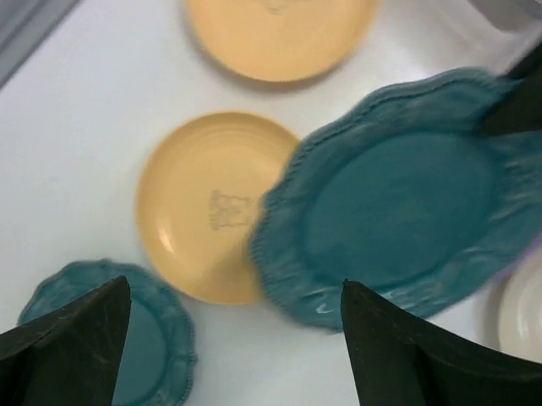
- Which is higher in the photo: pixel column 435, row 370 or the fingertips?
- The fingertips.
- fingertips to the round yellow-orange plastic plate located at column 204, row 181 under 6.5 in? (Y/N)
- N.
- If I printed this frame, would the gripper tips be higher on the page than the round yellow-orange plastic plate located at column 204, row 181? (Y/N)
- N.
